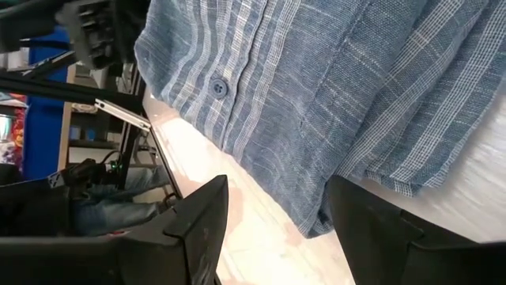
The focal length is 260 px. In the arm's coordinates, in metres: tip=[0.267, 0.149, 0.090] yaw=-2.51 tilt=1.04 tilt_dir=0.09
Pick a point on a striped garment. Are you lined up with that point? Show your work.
Striped garment: pixel (340, 87)
Spot straight below the gripper: (374, 183)
Gap right in the image ≈ 0.011 m, after correcting for the viewing angle (in raw pixels, the point is left of the landing spot)
Gap up in the image ≈ 0.046 m
Image right, in the arm's axes = (cos(yaw), sin(yaw)) = (cos(-2.51), sin(-2.51)) = (-0.807, -0.590)
Image up, in the arm's axes = (-sin(yaw), cos(yaw)) = (0.590, -0.807)
Move = gap right × image right + gap up × image up = 0.011 × (-0.807, -0.590) + 0.046 × (0.590, -0.807) = (0.018, -0.044) m
Target = tip + move = (0.267, 0.149) + (0.018, -0.044) = (0.285, 0.105) m
Distance to move = √(0.018² + (-0.044)²) = 0.048 m
Lined up (within 0.02 m)? 0.048 ≥ 0.02, so no
